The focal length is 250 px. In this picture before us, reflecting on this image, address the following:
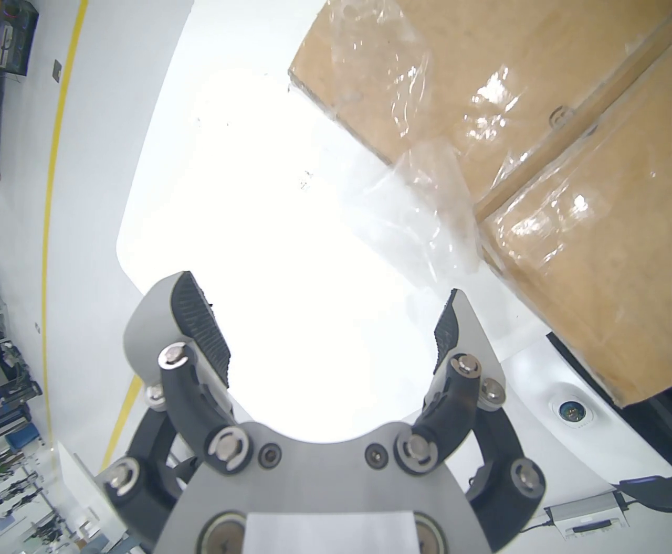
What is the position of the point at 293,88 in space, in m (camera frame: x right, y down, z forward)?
(-0.039, -0.223, 0.286)

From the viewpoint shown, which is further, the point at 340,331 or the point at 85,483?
the point at 85,483

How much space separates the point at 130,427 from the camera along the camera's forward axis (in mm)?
2216

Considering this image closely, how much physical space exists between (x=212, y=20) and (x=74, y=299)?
2.661m

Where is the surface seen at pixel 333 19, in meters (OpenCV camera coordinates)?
(0.003, -0.123, 0.111)

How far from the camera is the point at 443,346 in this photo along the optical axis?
102 millimetres

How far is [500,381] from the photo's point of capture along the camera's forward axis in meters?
0.081

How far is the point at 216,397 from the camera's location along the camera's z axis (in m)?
0.081

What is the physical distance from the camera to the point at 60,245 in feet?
6.122

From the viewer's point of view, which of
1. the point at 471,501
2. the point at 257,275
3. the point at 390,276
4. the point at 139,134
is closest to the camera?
the point at 471,501

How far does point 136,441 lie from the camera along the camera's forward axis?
2.83 inches

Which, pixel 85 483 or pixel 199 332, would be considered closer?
pixel 199 332

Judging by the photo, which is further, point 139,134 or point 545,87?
point 139,134

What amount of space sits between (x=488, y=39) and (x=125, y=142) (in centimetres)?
176.9

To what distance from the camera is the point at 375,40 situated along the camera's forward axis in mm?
108

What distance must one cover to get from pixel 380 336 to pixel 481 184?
251mm

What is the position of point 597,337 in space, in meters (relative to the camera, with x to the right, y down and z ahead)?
(0.120, 0.026, 0.103)

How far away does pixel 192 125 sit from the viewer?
1.154 ft

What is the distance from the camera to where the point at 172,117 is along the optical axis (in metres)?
0.361

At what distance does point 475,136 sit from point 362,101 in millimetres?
54

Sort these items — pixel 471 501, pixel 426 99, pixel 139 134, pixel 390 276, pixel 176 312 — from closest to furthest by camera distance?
pixel 471 501 < pixel 176 312 < pixel 426 99 < pixel 390 276 < pixel 139 134

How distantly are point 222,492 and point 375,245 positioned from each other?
0.276 metres

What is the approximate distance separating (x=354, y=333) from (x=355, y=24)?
305 millimetres
